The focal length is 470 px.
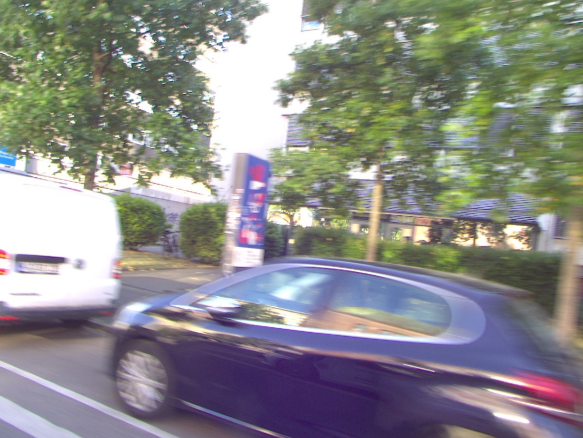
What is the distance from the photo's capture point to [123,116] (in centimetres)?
1336

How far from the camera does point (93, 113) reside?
504 inches

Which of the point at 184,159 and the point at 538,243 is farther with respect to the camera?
the point at 538,243

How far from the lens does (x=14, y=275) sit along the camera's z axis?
5172mm

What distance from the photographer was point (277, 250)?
20.6m

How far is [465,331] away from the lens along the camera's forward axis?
2.61 meters

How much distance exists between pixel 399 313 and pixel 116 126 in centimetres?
1160

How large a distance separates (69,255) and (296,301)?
2937 millimetres

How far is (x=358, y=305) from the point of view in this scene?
10.2 feet

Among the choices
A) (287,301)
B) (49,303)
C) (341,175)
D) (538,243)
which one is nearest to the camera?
(287,301)

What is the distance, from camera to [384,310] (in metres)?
4.20

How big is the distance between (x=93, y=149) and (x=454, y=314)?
1290cm

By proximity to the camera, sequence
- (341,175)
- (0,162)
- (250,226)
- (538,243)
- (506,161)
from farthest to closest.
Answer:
(0,162) → (538,243) → (341,175) → (250,226) → (506,161)

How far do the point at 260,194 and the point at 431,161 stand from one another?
3742 millimetres

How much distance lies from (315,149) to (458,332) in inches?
390

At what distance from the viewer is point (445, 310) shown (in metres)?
2.84

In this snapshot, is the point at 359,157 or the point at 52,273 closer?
the point at 52,273

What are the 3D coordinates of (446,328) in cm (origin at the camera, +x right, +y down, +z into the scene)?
(86, 59, 260)

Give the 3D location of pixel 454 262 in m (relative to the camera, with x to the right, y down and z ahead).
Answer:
(4.28, 1.10, 12.36)

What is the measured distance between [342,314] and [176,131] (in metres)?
11.1

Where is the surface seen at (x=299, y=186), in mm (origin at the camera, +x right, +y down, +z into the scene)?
(201, -768, 11617)

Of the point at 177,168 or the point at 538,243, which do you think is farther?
the point at 538,243

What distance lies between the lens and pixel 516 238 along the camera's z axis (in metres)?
17.4
